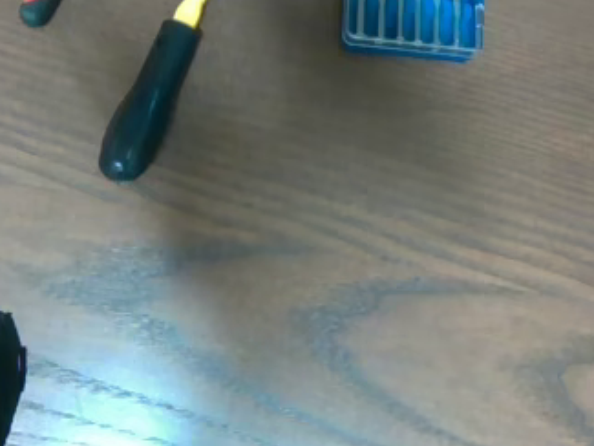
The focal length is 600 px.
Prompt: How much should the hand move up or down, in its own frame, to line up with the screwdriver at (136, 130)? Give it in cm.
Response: 3.9 cm down

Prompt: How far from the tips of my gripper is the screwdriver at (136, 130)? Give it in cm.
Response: 18.4 cm

